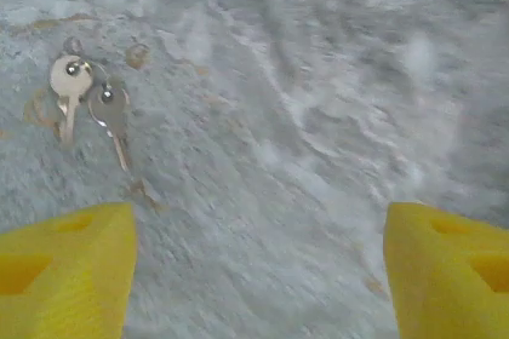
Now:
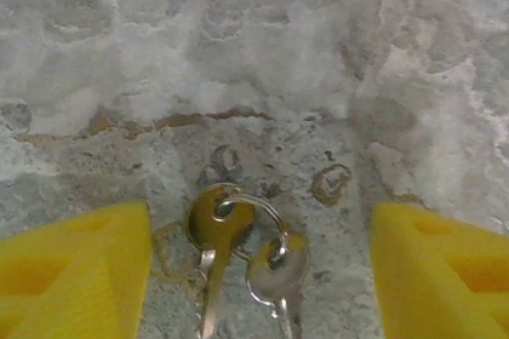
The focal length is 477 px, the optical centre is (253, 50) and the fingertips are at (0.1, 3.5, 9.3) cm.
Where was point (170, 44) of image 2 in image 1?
out of view
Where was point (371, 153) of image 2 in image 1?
[158, 36]
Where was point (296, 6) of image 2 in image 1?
out of view
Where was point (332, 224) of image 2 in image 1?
[140, 80]
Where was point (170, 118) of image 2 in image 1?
[37, 22]
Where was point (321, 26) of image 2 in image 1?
out of view
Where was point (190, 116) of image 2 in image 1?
[49, 21]
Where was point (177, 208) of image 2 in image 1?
[44, 77]
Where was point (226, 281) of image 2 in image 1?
[77, 120]
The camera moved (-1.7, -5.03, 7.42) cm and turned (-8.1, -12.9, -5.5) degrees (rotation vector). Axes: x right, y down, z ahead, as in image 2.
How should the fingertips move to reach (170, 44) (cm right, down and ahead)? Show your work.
Match in image 1: out of view, so can't triangulate
Depth ≈ 9.0 cm
Right of the camera = (x − centre x) × depth ÷ focal length = (170 − 253) × 9.0 ÷ 477 = -1.6 cm
Down from the camera = (y − centre y) × depth ÷ focal length = (44 − 50) × 9.0 ÷ 477 = -0.1 cm
From the fingertips = (right, down, depth) − fingertips = (-1.6, -0.1, 9.0) − (0.1, 3.5, 9.3) = (-1.7, -3.6, -0.3) cm
If I closed now, would that point be between the fingertips? no
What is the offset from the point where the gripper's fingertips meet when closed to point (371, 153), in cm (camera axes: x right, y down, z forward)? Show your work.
Match in image 1: (158, 36)
Lens distortion: small
With the camera's turn undone = (158, 36) rotated by (8.1, 12.9, 5.5) degrees = (271, -35)
Disparity in y = -35 − 153 = -188 px
Pixels from centre = -35 − 50 = -85 px
Depth = (focal length × move down − pixels from centre × move ahead) ÷ disparity = (477 × (-5.03) − (-85) × 7.42) ÷ (-188) = (-2399.31 − (-630.7)) ÷ (-188) = -1768.61 ÷ (-188) = 9.4 cm
Right of the camera = (x − centre x) × depth ÷ focal length = (371 − 253) × 9.4 ÷ 477 = 2.3 cm
Down from the camera = (y − centre y) × depth ÷ focal length = (153 − 50) × 9.4 ÷ 477 = 2.0 cm
From the fingertips = (right, down, depth) − fingertips = (2.3, 2.0, 9.4) − (0.1, 3.5, 9.3) = (2.2, -1.5, 0.1) cm
If I closed now, would that point be between the fingertips? maybe
